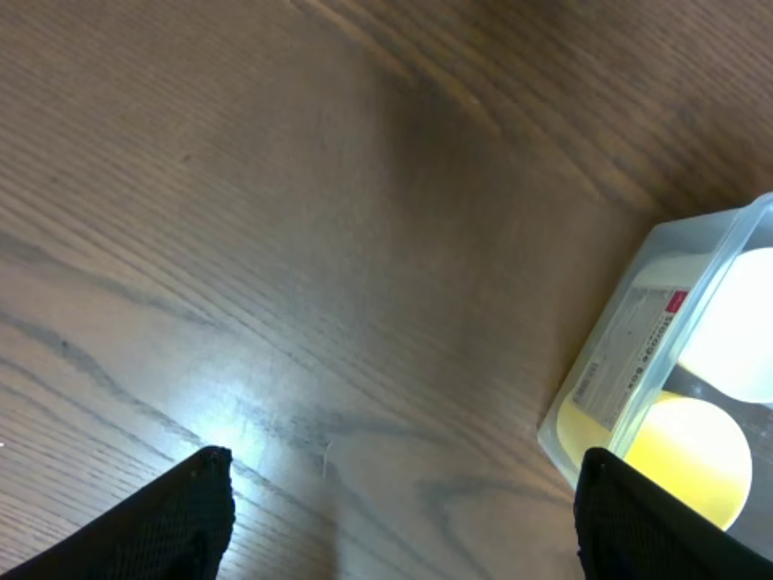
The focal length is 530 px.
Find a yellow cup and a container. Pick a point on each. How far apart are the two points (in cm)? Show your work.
Yellow cup: at (688, 453), depth ≈ 25.5 cm
Container: at (638, 339), depth ≈ 27.0 cm
Offset across the image ≈ 5.8 cm
Depth offset = 27.0 − 25.5 = 1.5 cm
Distance = √(offset across the image² + depth offset²) = √(5.8² + 1.5²) = 6.0 cm
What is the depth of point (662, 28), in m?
0.320
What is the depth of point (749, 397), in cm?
25.3
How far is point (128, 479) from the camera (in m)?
0.308
